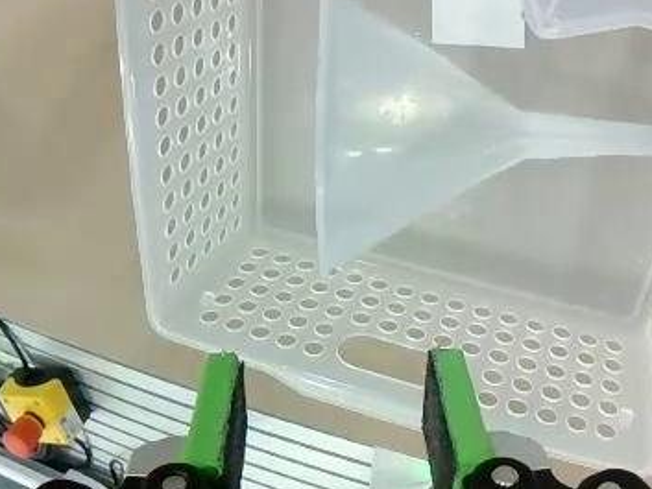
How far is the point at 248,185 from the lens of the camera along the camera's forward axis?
310 mm

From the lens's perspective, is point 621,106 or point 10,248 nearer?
point 621,106

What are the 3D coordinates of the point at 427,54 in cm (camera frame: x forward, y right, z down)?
(25.6, 4.1, -7.5)

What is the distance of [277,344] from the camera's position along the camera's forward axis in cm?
27.0

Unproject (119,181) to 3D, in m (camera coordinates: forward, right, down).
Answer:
(0.352, -0.113, -0.034)

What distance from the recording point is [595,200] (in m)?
0.260

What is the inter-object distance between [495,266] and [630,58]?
11.0 centimetres

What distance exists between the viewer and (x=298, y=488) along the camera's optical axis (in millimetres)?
669

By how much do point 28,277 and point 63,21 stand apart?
19.4 cm

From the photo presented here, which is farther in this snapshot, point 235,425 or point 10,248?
point 10,248

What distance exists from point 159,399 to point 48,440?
15.4cm

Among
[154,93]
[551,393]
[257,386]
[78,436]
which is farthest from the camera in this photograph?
[78,436]

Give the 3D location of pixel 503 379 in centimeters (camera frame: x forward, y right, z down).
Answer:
(25.7, 7.1, 5.4)

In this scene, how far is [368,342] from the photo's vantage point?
280mm

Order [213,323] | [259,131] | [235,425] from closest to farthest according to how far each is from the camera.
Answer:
[235,425], [213,323], [259,131]

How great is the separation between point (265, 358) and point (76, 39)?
0.188 meters

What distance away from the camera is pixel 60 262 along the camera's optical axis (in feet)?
1.336

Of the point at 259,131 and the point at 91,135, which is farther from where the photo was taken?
the point at 91,135

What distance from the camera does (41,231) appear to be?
0.398 meters

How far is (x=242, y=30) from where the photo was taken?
26.6 centimetres

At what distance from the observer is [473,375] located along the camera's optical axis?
0.848ft

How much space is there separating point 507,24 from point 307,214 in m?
0.129

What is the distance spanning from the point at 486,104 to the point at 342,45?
0.064m
